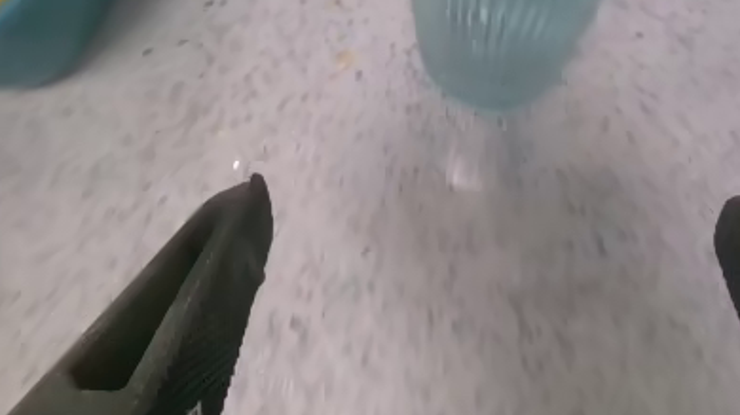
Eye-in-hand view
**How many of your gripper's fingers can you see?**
Two.

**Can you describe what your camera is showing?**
Two dark gripper fingers are open over a pale speckled surface, with a ribbed, translucent cup-like object at the top and part of a teal object in the top left corner.

**Hey, which is nearer the camera, point <156, 207> or point <653, 404>? Tell me briefly.**
Pretty sure it's point <653, 404>.

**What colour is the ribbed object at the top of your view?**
It is a pale blue-green.

